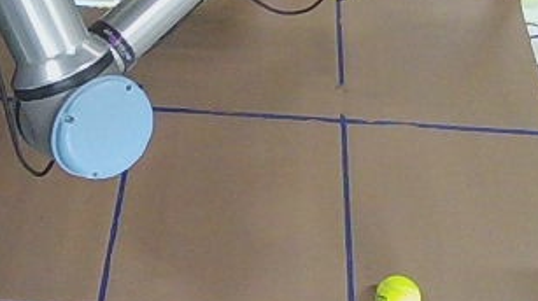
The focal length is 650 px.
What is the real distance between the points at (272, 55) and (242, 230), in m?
0.403
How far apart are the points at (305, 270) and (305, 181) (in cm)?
17.0
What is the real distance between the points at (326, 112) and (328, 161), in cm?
11.4
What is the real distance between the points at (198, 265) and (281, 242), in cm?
14.4
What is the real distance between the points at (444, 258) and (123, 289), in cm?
53.3
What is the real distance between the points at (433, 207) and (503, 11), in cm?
53.8
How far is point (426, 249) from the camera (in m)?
1.089
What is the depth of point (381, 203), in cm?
113.5
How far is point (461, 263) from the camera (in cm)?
107.3
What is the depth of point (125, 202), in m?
1.137
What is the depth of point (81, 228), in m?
1.108
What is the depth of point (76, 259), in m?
1.075
